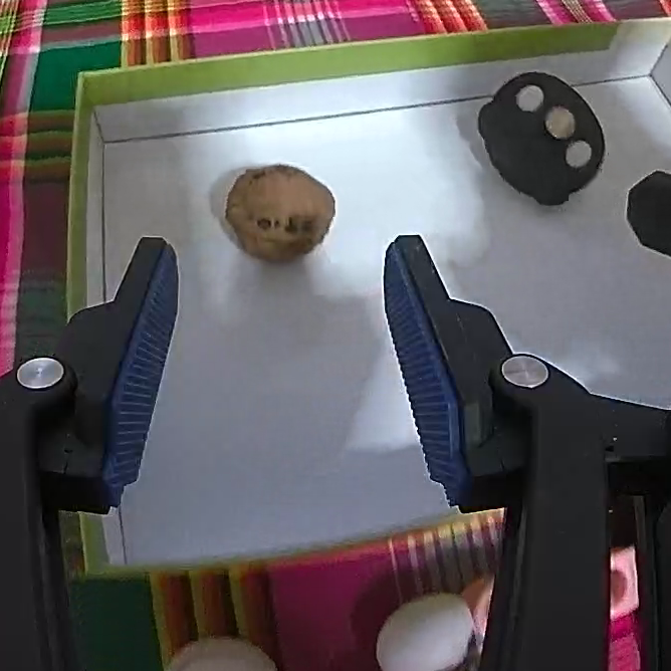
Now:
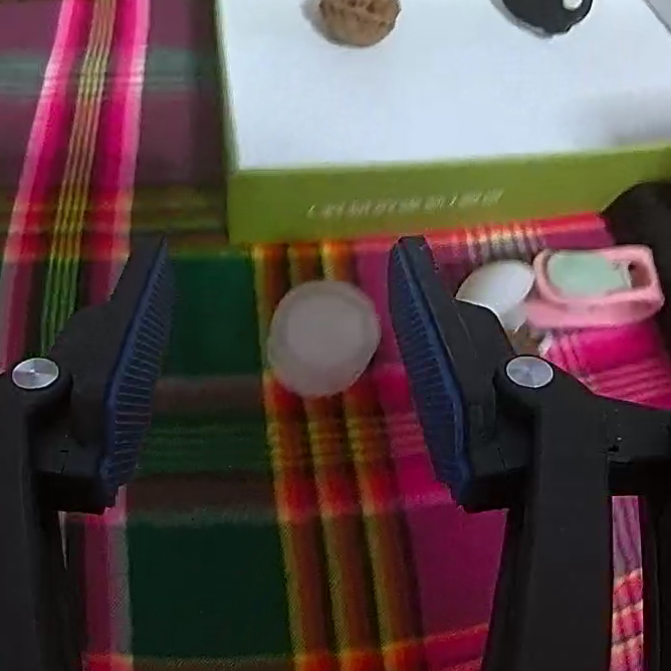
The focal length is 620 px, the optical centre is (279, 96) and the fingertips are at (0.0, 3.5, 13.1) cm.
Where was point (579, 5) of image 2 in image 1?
[587, 160]
